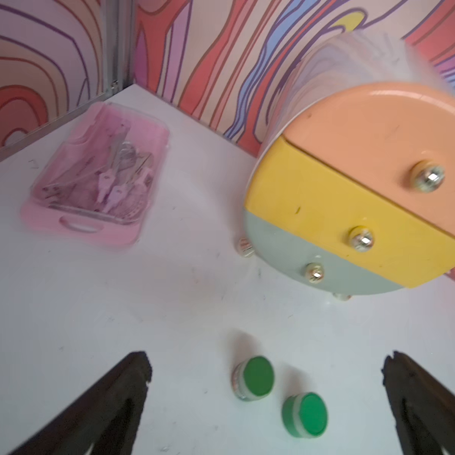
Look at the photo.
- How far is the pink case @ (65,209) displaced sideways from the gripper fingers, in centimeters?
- 20.5 centimeters left.
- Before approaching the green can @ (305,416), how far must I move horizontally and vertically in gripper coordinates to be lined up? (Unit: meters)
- 0.037 meters right and 0.167 meters down.
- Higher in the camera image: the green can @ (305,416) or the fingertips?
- The fingertips.
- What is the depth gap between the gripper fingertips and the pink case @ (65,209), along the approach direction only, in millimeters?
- 176 millimeters.
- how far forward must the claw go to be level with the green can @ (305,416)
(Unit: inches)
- 2.8 inches.
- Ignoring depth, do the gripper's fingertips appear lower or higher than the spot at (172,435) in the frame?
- Higher.
